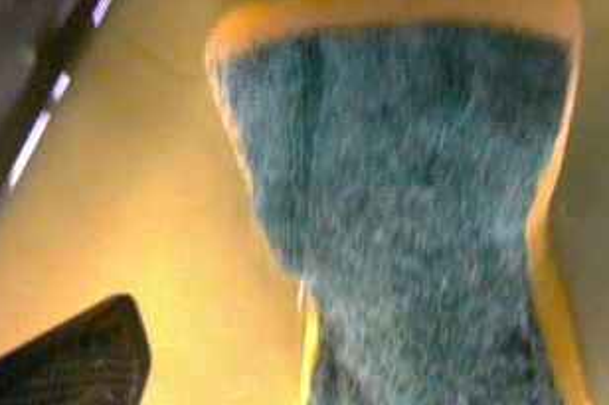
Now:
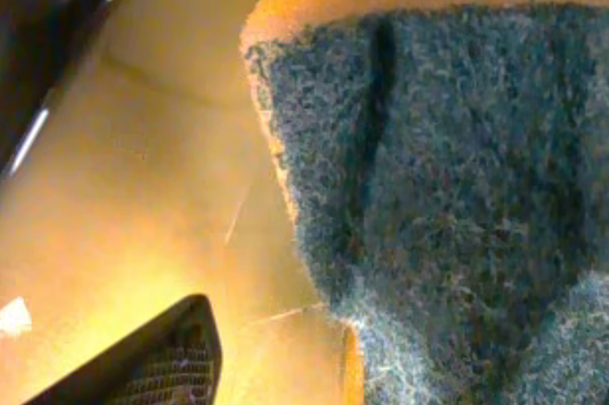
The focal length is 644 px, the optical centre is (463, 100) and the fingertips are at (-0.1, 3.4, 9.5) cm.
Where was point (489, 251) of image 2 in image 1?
[402, 212]
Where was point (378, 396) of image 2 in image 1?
[329, 338]
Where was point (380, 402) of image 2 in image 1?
[331, 343]
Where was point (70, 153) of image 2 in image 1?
[73, 140]
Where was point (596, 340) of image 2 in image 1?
[502, 285]
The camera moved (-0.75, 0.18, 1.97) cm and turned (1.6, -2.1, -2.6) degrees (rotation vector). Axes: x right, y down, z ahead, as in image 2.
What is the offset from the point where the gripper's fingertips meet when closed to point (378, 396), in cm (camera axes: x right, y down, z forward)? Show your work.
Match in image 1: (329, 338)
Lens distortion: small
Without the rotation = (329, 338) rotated by (-1.6, 2.1, 2.6) degrees = (341, 351)
Parallax in y = 351 − 396 = -45 px
Pixels from centre = 351 − 100 = 251 px
Depth = (focal length × move down − pixels from centre × move ahead) ÷ parallax = (644 × 0.18 − 251 × 1.97) ÷ (-45) = (115.92 − 494.47) ÷ (-45) = -378.55 ÷ (-45) = 8.4 cm
Right of the camera = (x − centre x) × depth ÷ focal length = (378 − 463) × 8.4 ÷ 644 = -1.1 cm
Down from the camera = (y − centre y) × depth ÷ focal length = (396 − 100) × 8.4 ÷ 644 = 3.9 cm
From the fingertips = (right, down, depth) − fingertips = (-1.1, 3.9, 8.4) − (-0.1, 3.4, 9.5) = (-1.0, 0.5, -1.1) cm
Would closing now pinch that exact spot? yes
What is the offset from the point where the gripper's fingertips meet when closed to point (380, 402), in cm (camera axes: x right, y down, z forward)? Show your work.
Match in image 1: (331, 343)
Lens distortion: small
Without the rotation = (331, 343) rotated by (-1.6, 2.1, 2.6) degrees = (343, 356)
Parallax in y = 356 − 402 = -46 px
Pixels from centre = 356 − 100 = 256 px
Depth = (focal length × move down − pixels from centre × move ahead) ÷ parallax = (644 × 0.18 − 256 × 1.97) ÷ (-46) = (115.92 − 504.32) ÷ (-46) = -388.4 ÷ (-46) = 8.4 cm
Right of the camera = (x − centre x) × depth ÷ focal length = (380 − 463) × 8.4 ÷ 644 = -1.1 cm
Down from the camera = (y − centre y) × depth ÷ focal length = (402 − 100) × 8.4 ÷ 644 = 3.9 cm
From the fingertips = (right, down, depth) − fingertips = (-1.1, 3.9, 8.4) − (-0.1, 3.4, 9.5) = (-1.0, 0.5, -1.1) cm
Would closing now pinch that exact spot? yes
